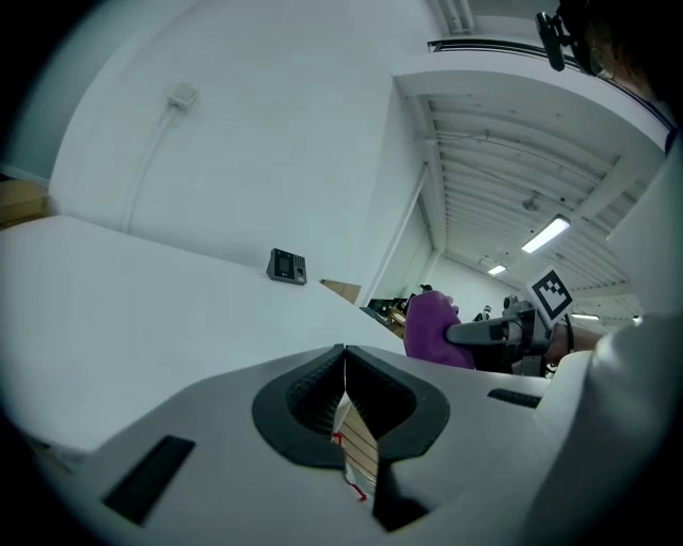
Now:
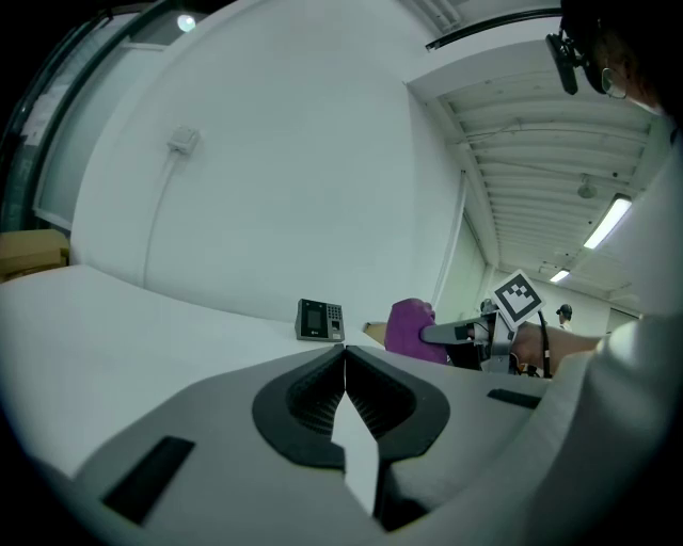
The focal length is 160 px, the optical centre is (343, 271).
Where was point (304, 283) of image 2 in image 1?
[277, 234]
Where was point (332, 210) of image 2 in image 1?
[304, 179]
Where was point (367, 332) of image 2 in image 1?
[325, 285]
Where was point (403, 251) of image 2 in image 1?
[358, 223]
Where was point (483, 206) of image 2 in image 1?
[438, 197]
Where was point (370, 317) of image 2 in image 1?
[326, 275]
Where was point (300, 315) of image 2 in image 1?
[273, 260]
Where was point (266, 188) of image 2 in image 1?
[252, 152]
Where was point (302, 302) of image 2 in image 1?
[275, 251]
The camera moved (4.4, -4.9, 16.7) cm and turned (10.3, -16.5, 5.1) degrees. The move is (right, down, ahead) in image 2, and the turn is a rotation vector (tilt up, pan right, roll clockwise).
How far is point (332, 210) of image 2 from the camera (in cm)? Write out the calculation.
In image 1: (304, 179)
Lens distortion: too large to triangulate
Depth by eye ≈ 68.3 cm
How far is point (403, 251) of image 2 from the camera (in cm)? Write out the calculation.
In image 1: (358, 223)
Lens distortion: small
Without the rotation = (358, 223) rotated by (-10.3, 16.5, -5.1) degrees = (402, 248)
Disparity in y = 248 − 251 = -3 px, too small to triangulate
Depth by eye ≈ 104.0 cm
